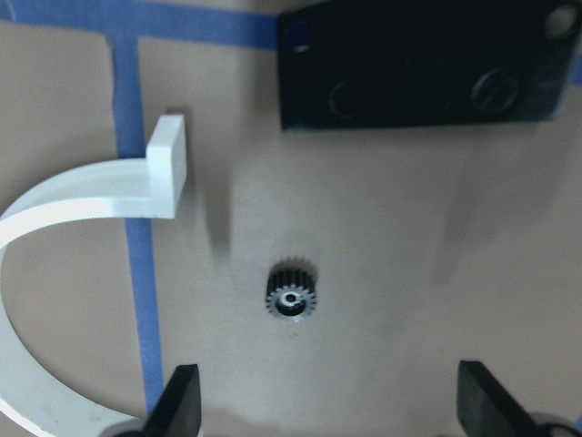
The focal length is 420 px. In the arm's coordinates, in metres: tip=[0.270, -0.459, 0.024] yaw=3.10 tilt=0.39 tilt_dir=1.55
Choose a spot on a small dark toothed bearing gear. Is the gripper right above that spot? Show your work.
Small dark toothed bearing gear: pixel (292, 300)
Where the gripper would land: (320, 310)
Error right in the image ~ -0.013 m
Error up in the image ~ 0.013 m
Image right, in the arm's axes = (cos(yaw), sin(yaw)) = (cos(3.10), sin(3.10)) = (-0.999, 0.042)
Image up, in the arm's axes = (-sin(yaw), cos(yaw)) = (-0.042, -0.999)
Move = error right * image right + error up * image up = -0.013 * (-0.999, 0.042) + 0.013 * (-0.042, -0.999) = (0.012, -0.014) m
New position = tip + move = (0.270, -0.459) + (0.012, -0.014) = (0.282, -0.473) m
Distance to move = sqrt(0.012**2 + (-0.014)**2) = 0.018 m
Lined up (within 0.02 m)? 0.018 < 0.02, so yes
